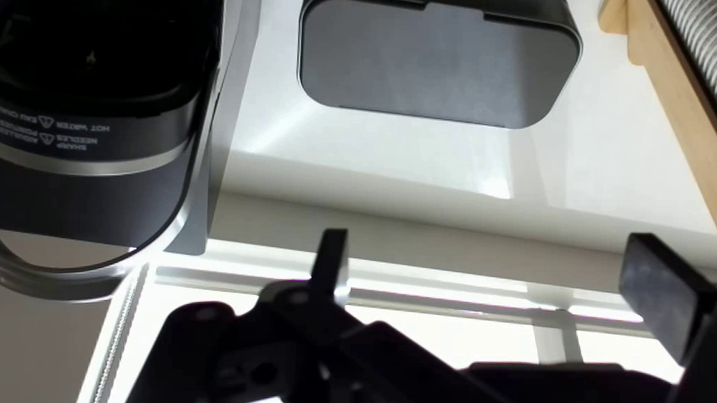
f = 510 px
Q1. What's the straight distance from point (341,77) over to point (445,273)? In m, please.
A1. 0.601 m

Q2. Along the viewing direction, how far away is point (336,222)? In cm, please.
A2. 98.3 cm

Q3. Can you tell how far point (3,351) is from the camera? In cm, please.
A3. 79.7 cm

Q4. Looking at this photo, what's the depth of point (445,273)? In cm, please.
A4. 97.2 cm

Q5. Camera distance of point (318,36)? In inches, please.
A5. 16.7 in

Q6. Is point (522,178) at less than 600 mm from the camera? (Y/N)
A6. N

